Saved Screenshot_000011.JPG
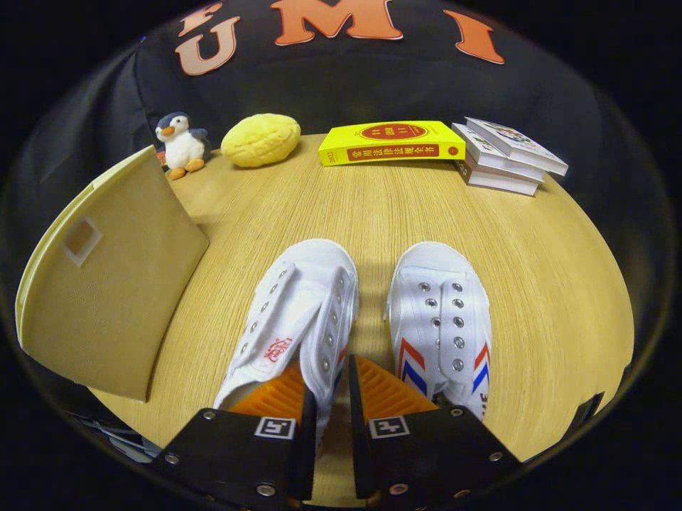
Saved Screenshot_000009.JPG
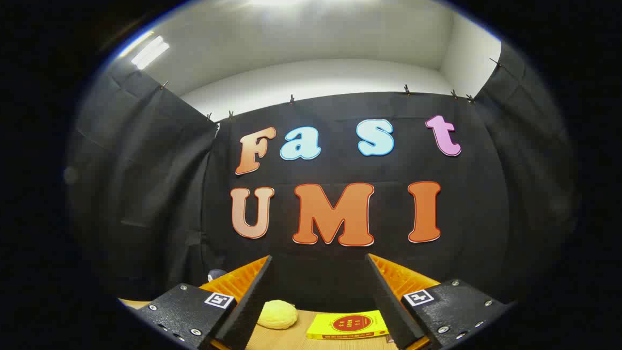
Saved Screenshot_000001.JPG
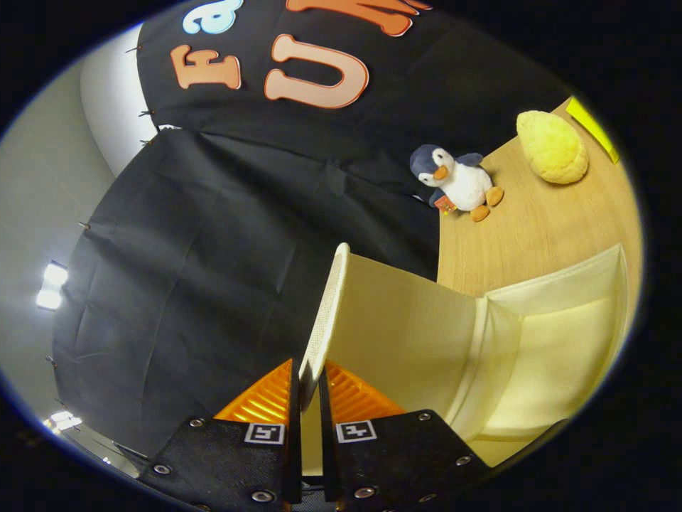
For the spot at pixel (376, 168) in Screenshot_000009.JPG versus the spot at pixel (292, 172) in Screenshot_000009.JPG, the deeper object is the spot at pixel (292, 172) in Screenshot_000009.JPG.
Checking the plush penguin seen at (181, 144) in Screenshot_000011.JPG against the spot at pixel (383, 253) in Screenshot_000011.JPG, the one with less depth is the spot at pixel (383, 253) in Screenshot_000011.JPG.
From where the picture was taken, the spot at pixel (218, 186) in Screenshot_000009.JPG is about 1028 mm away.
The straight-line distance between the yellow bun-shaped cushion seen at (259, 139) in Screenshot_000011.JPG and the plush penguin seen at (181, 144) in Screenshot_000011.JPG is 276 mm.
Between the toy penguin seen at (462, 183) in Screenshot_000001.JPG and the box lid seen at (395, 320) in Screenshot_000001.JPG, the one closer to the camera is the box lid.
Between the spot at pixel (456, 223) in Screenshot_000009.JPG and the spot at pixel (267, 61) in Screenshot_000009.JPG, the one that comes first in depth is the spot at pixel (456, 223) in Screenshot_000009.JPG.
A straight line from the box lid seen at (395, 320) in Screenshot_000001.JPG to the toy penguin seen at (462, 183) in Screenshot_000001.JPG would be 419 mm long.
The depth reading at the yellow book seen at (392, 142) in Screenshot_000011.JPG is 348 mm.
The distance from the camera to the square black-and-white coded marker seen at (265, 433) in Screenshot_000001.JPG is 52 mm.
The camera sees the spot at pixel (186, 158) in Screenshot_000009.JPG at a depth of 993 mm.
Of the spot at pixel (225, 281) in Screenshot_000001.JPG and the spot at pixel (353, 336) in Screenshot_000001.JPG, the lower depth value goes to the spot at pixel (353, 336) in Screenshot_000001.JPG.
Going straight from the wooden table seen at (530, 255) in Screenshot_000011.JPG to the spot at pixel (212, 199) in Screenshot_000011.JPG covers 530 mm.
